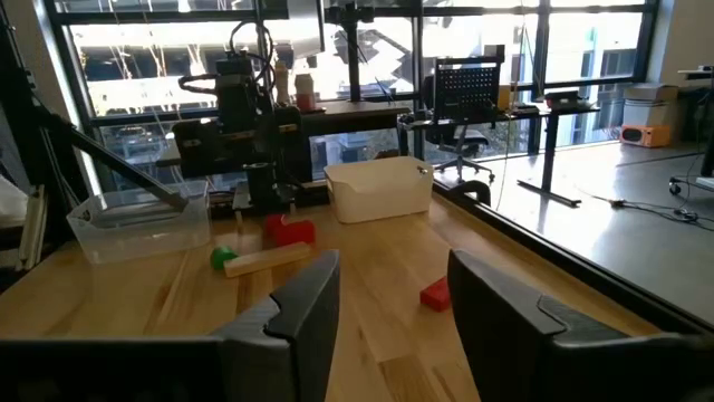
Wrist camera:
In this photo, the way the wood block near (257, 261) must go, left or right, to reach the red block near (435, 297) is right.
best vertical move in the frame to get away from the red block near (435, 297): up
